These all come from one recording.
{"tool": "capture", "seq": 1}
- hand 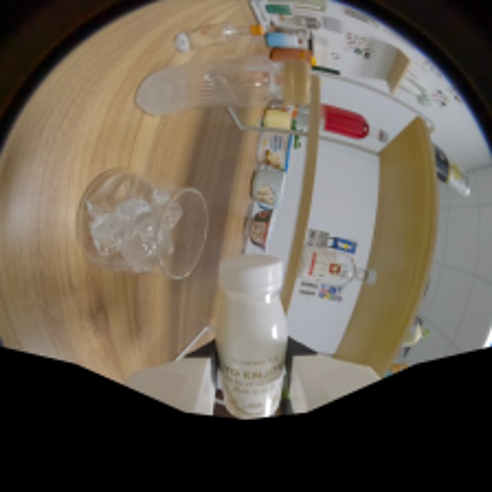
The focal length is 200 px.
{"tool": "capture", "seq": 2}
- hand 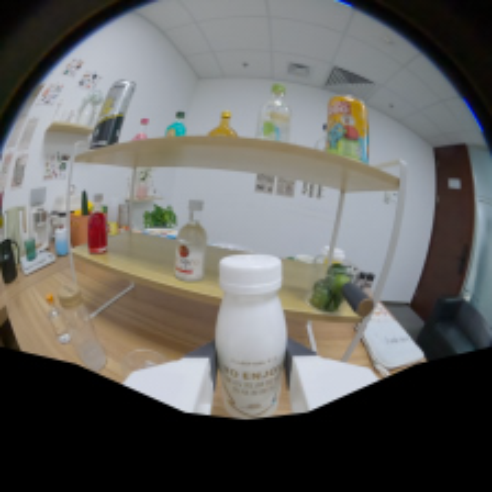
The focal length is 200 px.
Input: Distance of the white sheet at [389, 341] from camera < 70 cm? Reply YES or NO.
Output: YES
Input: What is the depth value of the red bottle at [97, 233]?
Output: 23.9 cm
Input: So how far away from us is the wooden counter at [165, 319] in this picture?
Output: 37.2 cm
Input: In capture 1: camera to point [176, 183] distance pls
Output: 21.9 cm
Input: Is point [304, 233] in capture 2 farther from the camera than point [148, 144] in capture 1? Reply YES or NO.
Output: YES
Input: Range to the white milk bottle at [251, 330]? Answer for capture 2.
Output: 9.0 cm
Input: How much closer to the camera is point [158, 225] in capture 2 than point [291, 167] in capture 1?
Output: 51.1 cm
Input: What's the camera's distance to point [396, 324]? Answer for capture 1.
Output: 18.0 cm
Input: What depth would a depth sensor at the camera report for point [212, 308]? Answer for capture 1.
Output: 46.0 cm
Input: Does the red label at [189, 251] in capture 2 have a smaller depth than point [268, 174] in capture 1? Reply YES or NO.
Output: YES
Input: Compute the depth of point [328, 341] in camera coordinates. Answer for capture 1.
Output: 198.4 cm
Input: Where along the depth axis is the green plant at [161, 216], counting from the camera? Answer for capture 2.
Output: 138.7 cm
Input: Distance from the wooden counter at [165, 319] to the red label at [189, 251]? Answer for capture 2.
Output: 24.4 cm
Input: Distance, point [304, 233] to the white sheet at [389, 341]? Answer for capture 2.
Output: 174.1 cm
